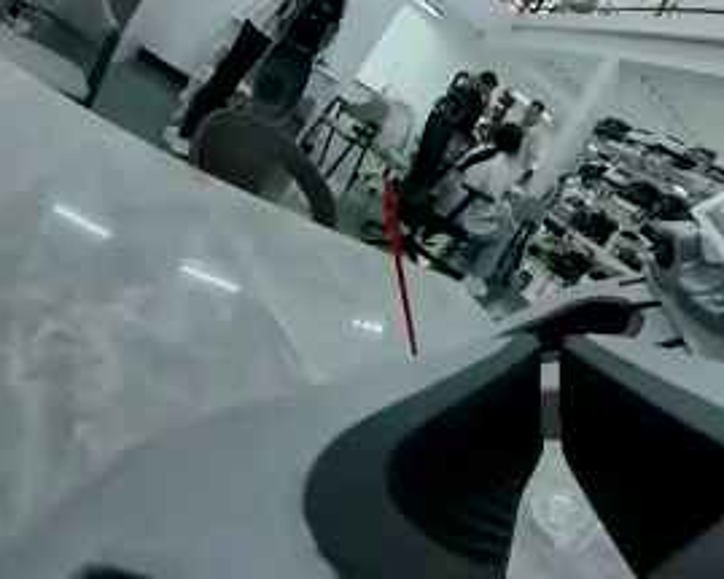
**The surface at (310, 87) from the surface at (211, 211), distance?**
302.6 centimetres

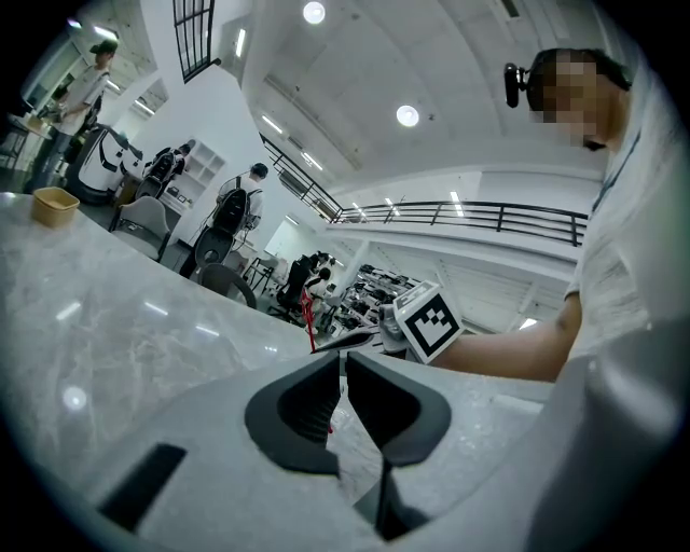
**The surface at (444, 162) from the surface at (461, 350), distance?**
554.8 centimetres

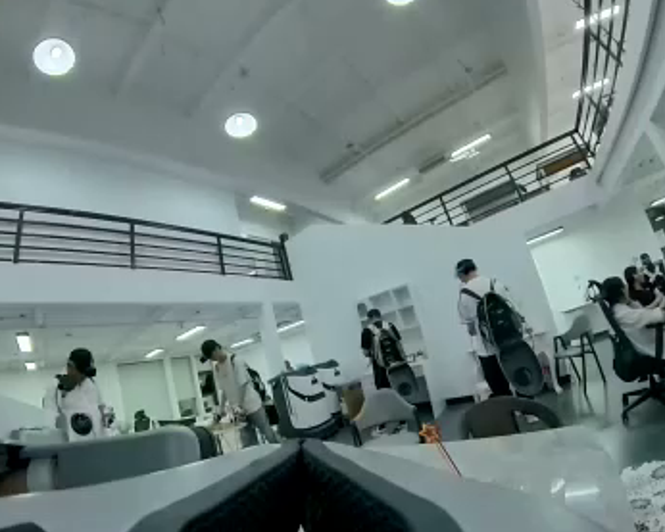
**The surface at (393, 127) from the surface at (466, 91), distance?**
188.7 centimetres

